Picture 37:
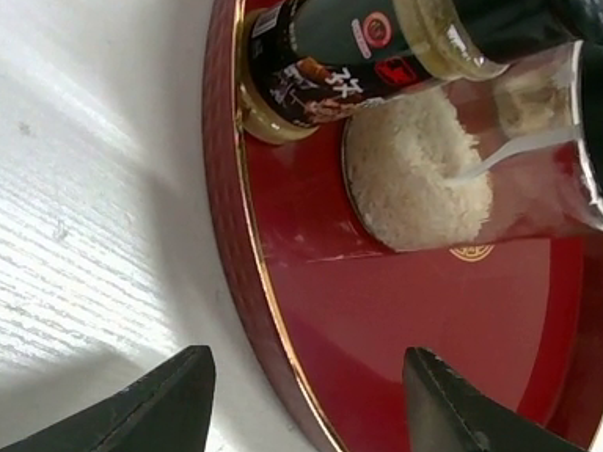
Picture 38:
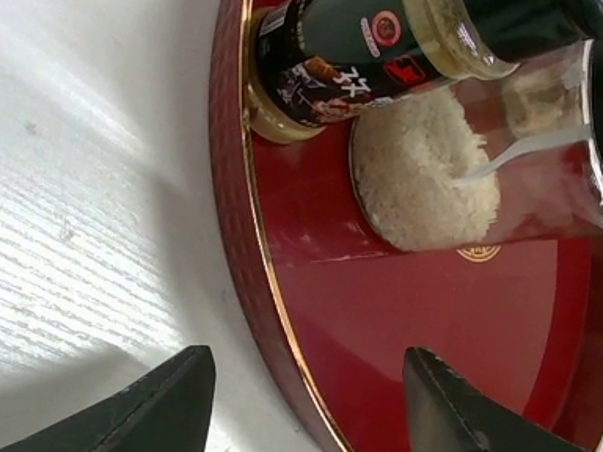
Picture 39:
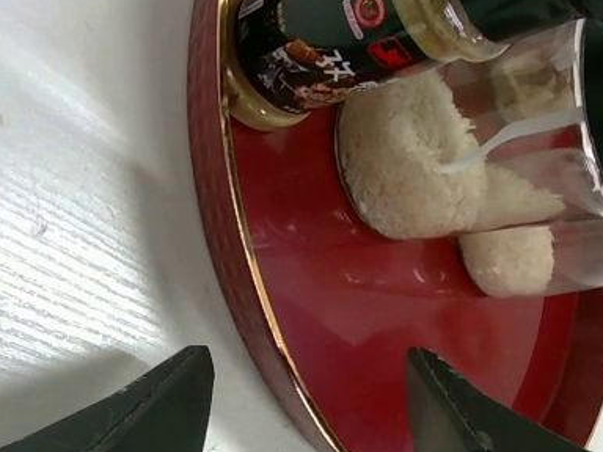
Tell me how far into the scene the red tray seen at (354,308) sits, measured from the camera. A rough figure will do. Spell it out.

Twenty-one centimetres.

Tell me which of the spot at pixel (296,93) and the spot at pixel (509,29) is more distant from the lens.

The spot at pixel (296,93).

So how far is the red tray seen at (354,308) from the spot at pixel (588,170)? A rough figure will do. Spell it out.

Nine centimetres.

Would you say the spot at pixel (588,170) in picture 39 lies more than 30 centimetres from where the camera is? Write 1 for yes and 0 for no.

0

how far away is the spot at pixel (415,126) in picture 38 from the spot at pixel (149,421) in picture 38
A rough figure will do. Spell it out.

Fourteen centimetres.

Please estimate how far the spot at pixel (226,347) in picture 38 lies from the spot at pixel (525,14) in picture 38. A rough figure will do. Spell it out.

Eleven centimetres.

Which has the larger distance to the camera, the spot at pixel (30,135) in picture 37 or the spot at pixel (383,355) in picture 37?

The spot at pixel (383,355) in picture 37.

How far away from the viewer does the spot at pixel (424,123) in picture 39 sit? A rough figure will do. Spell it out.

Twenty centimetres.

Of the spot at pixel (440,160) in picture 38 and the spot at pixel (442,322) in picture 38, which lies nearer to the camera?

The spot at pixel (440,160) in picture 38.

